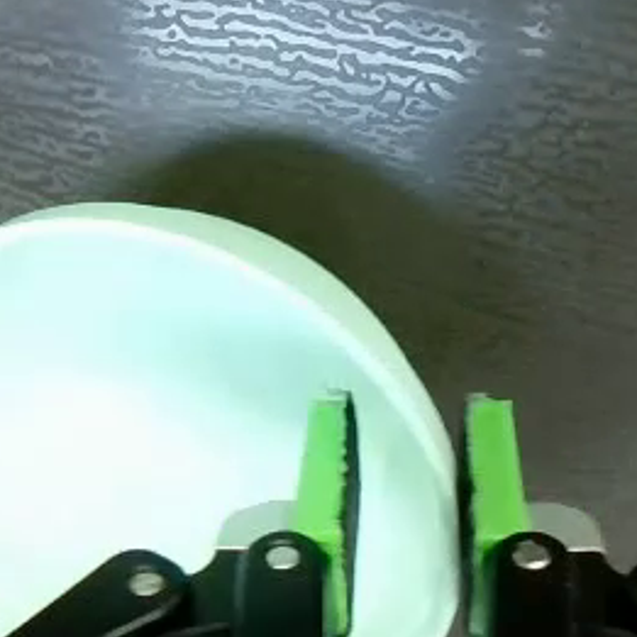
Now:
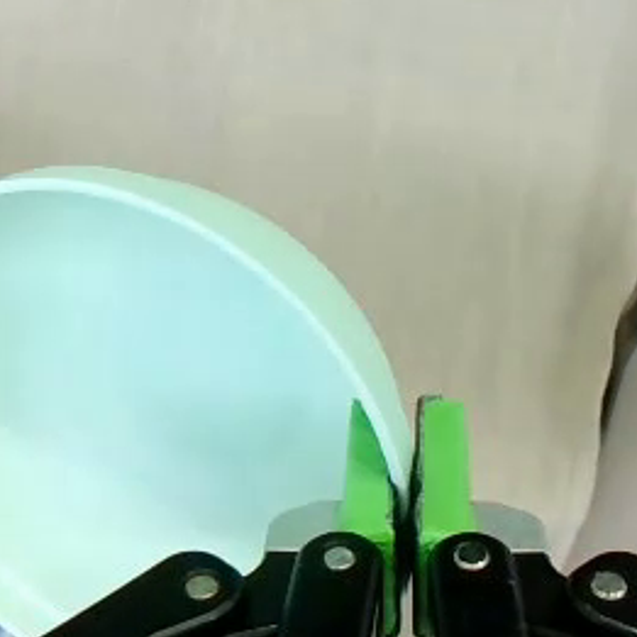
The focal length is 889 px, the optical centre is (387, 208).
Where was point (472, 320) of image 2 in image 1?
hidden
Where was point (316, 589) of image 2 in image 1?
on the gripper
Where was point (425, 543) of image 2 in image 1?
on the gripper
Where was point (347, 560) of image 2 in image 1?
on the gripper
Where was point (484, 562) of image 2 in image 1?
on the gripper
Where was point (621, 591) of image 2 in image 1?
on the gripper
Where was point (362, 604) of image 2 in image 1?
on the gripper
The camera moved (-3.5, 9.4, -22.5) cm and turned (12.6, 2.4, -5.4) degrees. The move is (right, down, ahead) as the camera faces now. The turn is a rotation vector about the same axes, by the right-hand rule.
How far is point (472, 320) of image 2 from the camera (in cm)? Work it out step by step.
Match in image 1: hidden, so can't triangulate
Depth ≈ 39.9 cm
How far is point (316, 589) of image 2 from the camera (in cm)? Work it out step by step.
Match in image 1: it moves with the camera, so can't triangulate
Depth ≈ 9.5 cm
